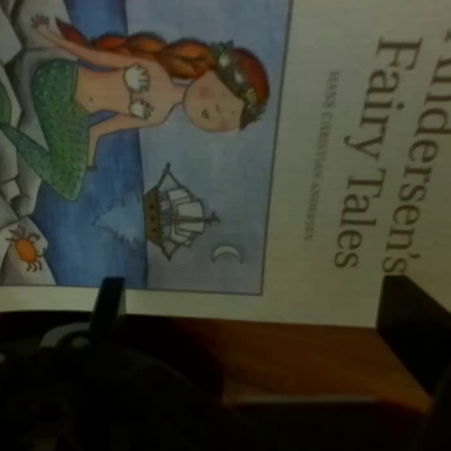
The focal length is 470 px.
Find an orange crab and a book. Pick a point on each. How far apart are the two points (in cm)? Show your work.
Orange crab: at (24, 241), depth ≈ 18.8 cm
Book: at (239, 151), depth ≈ 15.7 cm
Gap across the image ≈ 8.6 cm
Depth gap = 18.8 - 15.7 = 3.1 cm
Distance = sqrt(gap across the image^2 + depth gap^2) = sqrt(8.6^2 + 3.1^2) = 9.1 cm
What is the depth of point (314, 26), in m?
0.133
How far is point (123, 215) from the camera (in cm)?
17.5
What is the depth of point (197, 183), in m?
0.165
